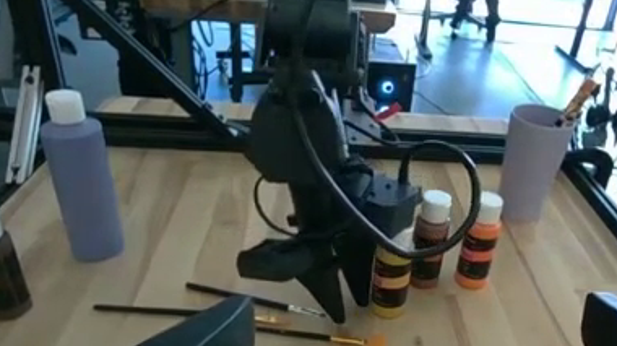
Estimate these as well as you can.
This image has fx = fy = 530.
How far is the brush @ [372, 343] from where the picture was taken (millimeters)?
465 mm

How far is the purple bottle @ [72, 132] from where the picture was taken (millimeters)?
454 mm

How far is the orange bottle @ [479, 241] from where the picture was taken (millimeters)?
513 mm

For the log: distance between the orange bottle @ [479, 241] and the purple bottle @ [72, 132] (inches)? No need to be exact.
15 in

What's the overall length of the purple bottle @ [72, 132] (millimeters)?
167 mm

